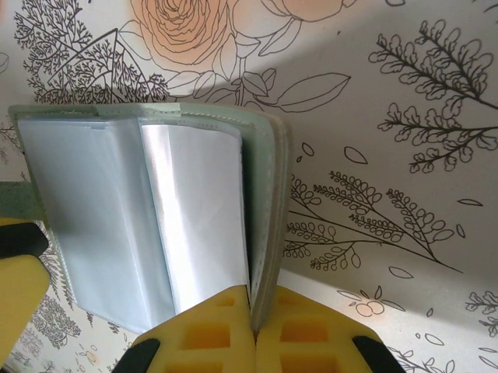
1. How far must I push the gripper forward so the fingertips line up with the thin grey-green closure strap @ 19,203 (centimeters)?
Approximately 7.0cm
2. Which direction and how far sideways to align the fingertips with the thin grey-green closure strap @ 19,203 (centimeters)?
12.2cm left
